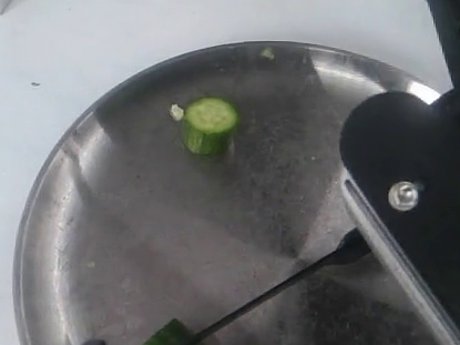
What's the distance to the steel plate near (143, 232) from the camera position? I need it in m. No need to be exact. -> 0.27 m.
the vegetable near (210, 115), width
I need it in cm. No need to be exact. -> 3 cm.
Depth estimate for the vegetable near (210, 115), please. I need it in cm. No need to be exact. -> 29 cm.
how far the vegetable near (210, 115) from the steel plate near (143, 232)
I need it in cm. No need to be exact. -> 7 cm.
